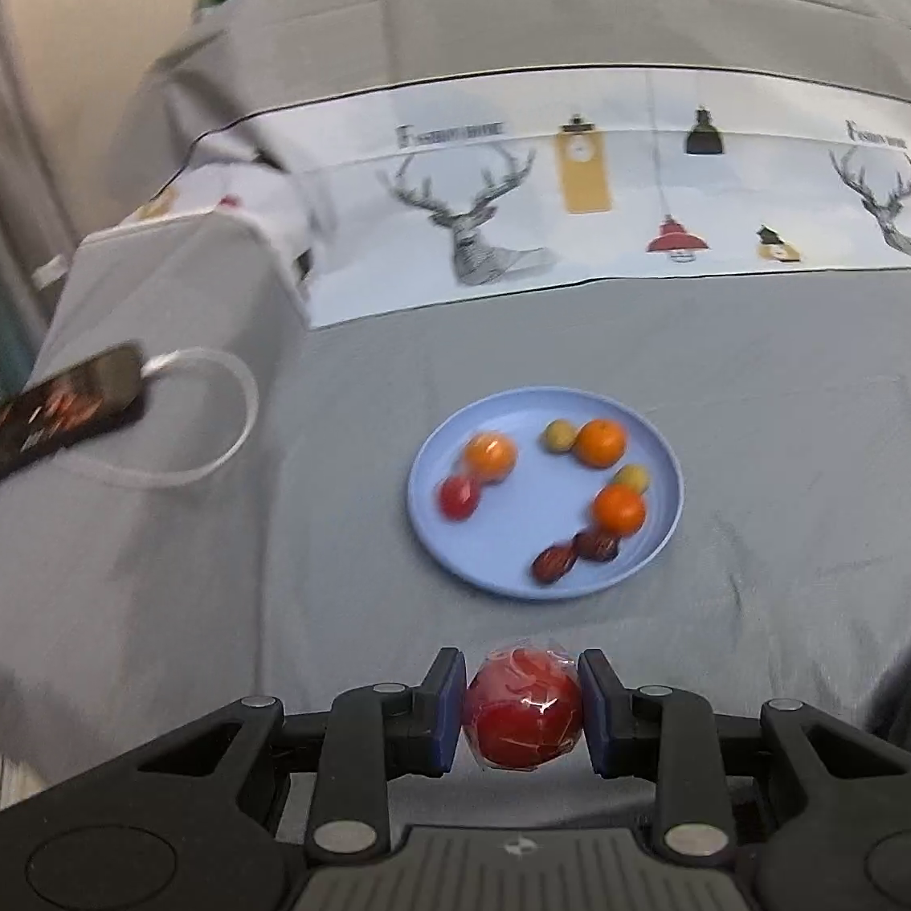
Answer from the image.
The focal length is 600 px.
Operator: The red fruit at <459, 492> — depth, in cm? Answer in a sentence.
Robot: Seen from the camera, the red fruit at <459, 492> lies at a depth of 43 cm.
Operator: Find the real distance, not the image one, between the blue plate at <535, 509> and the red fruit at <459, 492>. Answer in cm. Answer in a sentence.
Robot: The distance of the blue plate at <535, 509> from the red fruit at <459, 492> is about 6 cm.
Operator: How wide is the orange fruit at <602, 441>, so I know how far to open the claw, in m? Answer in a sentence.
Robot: From the image, the width of the orange fruit at <602, 441> is estimated at 0.04 m.
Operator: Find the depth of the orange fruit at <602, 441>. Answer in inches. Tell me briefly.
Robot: The orange fruit at <602, 441> sits 18 in from the camera.
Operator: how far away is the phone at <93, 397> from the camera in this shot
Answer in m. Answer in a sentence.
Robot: Looking through the camera, the phone at <93, 397> is about 0.30 m away.
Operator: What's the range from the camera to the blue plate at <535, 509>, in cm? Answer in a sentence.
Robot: In this image, the depth of the blue plate at <535, 509> is roughly 45 cm.
